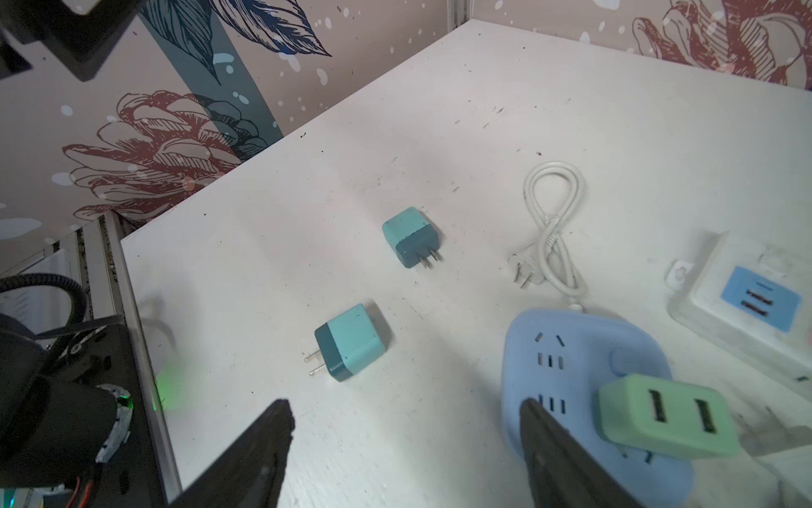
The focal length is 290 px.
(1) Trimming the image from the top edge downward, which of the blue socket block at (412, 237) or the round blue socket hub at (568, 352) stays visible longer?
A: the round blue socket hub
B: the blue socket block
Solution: A
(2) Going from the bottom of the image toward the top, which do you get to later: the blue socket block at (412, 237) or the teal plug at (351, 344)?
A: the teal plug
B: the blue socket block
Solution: B
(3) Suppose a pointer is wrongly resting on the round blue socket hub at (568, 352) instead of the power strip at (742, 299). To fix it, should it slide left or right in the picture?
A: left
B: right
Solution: B
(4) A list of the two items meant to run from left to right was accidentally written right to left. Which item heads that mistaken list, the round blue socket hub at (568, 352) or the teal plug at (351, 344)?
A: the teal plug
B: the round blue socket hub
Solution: B
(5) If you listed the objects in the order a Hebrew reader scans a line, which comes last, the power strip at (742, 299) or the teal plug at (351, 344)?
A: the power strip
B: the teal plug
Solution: B
